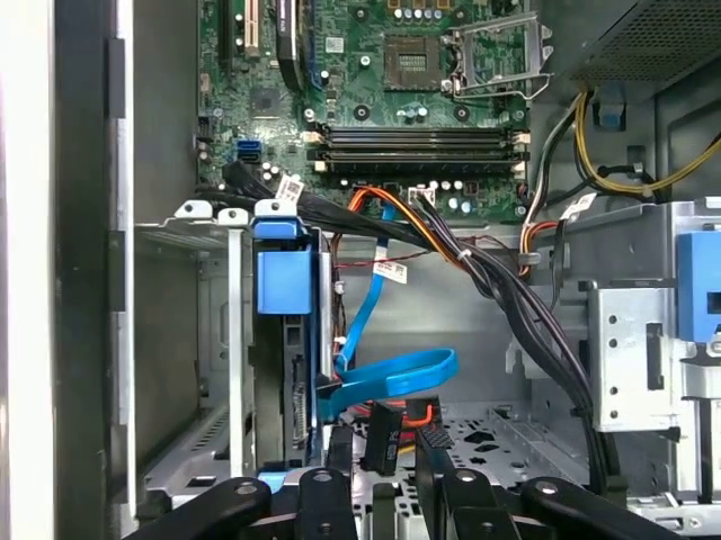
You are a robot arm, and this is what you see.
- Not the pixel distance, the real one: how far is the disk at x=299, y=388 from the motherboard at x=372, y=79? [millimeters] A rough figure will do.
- Just about 242 millimeters.
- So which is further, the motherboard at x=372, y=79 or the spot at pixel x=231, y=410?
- the motherboard at x=372, y=79
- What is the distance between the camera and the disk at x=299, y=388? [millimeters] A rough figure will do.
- Roughly 192 millimeters.
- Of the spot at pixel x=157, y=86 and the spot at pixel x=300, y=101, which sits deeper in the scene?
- That's the spot at pixel x=300, y=101.
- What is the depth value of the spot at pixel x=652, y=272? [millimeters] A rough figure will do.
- The depth is 201 millimeters.
